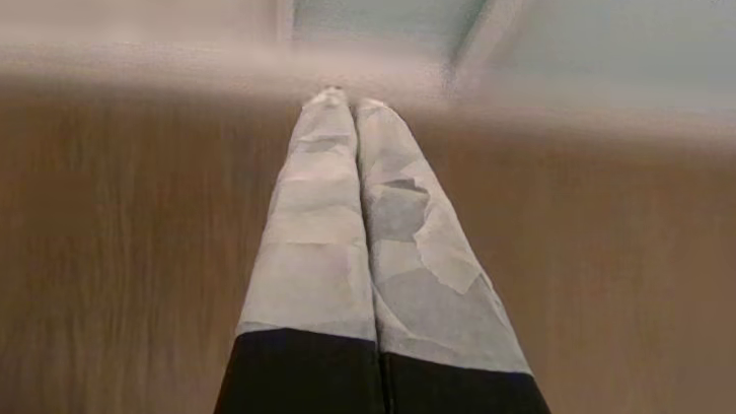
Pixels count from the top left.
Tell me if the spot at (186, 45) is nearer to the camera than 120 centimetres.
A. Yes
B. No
A
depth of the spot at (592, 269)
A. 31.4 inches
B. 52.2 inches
A
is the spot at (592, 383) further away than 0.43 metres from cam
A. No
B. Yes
B
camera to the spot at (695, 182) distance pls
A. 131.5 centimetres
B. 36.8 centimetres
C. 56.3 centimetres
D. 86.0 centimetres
D
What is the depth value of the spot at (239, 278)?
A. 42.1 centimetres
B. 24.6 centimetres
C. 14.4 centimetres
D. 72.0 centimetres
D
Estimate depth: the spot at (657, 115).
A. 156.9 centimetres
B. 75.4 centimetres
B
